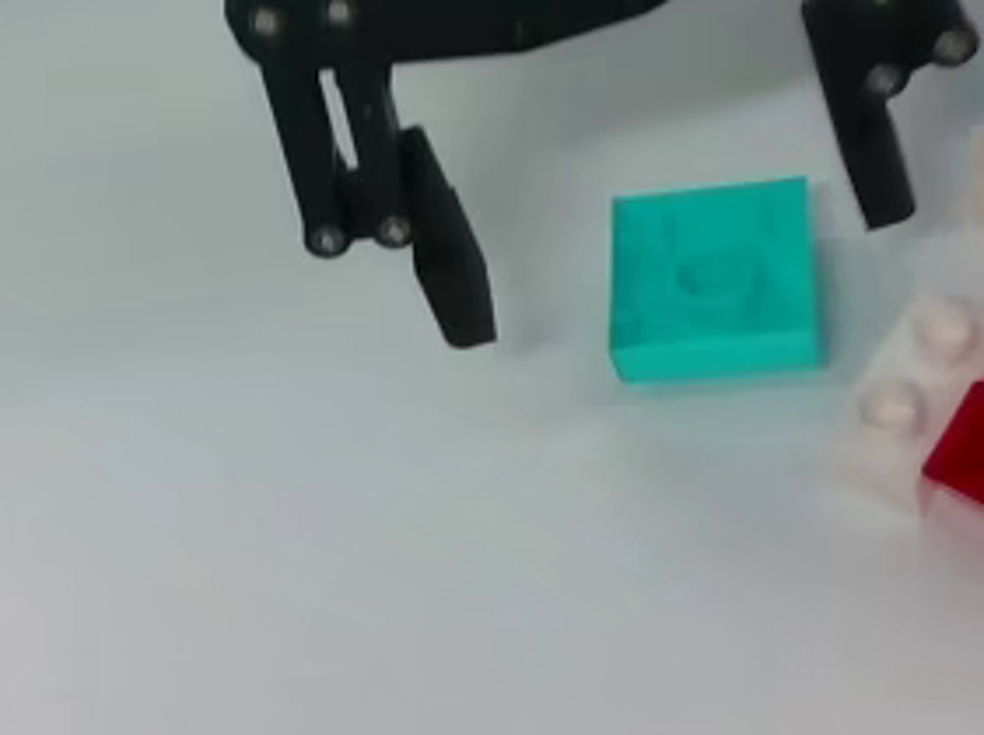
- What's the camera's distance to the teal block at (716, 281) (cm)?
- Maybe 33.6 cm.
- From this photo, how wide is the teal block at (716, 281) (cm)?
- About 3.3 cm across.
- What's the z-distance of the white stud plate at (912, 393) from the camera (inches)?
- The depth is 12.4 in.
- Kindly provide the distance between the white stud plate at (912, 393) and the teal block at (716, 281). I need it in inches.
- It comes to 1.4 in.
